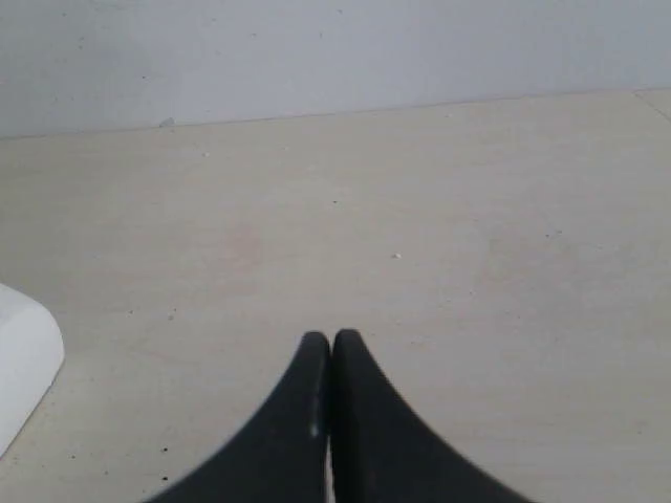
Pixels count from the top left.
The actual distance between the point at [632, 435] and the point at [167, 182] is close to 465 millimetres.
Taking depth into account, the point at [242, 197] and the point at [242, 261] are 106 millimetres apart.
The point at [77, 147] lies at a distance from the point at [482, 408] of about 578 millimetres.
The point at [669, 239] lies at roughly 403 millimetres from the camera.
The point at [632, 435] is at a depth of 273 millimetres.
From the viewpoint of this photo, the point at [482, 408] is 294 millimetres away.
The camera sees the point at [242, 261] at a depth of 429 millimetres.
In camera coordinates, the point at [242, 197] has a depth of 515 millimetres.
